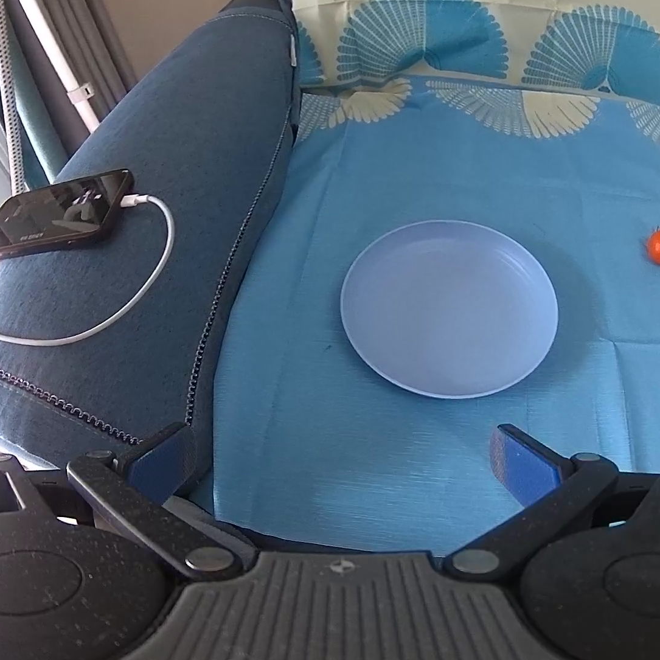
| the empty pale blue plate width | 20 centimetres |
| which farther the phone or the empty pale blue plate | the empty pale blue plate |
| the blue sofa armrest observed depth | 40 centimetres |
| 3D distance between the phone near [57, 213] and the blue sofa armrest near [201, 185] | 14 centimetres |
